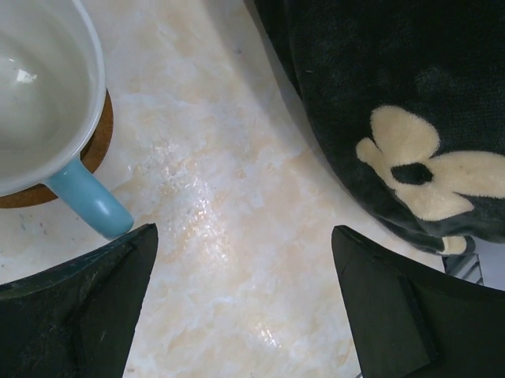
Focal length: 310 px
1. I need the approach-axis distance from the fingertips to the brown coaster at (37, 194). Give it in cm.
It's 3.6 centimeters.
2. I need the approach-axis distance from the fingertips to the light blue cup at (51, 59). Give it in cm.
It's 8.6 centimeters.
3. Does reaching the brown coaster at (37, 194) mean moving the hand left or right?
left
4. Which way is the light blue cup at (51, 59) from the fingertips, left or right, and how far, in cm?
About 10.8 centimeters left, I think.
